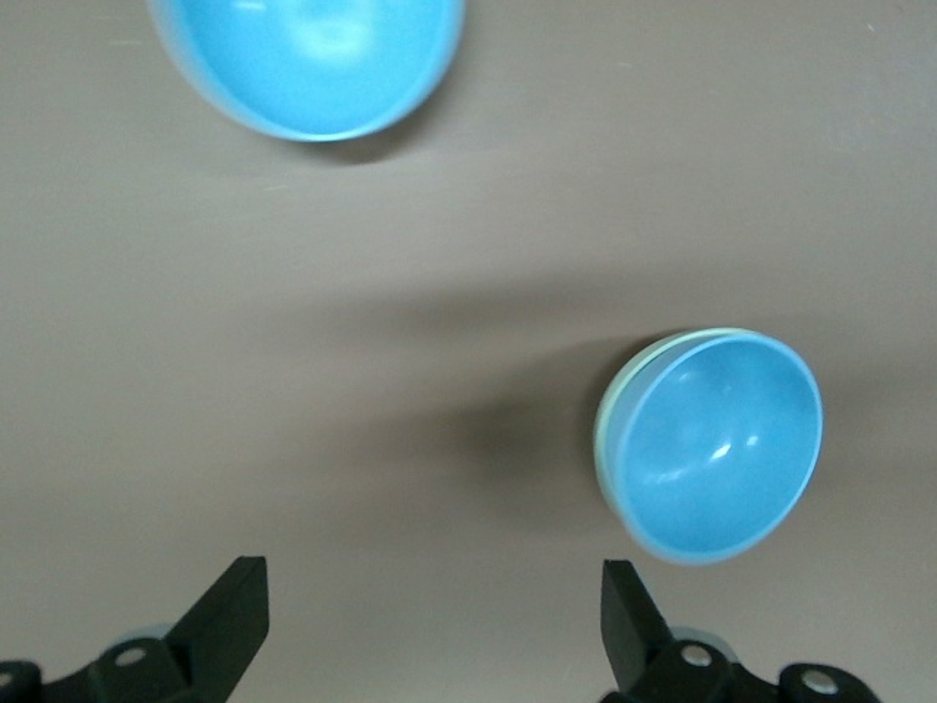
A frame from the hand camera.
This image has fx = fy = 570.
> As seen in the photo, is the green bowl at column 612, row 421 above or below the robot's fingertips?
In the photo, the green bowl at column 612, row 421 is above the robot's fingertips.
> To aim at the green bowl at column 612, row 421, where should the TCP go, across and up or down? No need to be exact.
To line the gripper up with the green bowl at column 612, row 421, it should move 0.09 m right and 0.01 m up.
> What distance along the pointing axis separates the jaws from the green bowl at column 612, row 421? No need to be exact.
The approach depth from the fingertips to the green bowl at column 612, row 421 is about 0.17 m.
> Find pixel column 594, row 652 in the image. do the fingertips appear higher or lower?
In the image, the fingertips appear higher than pixel column 594, row 652.
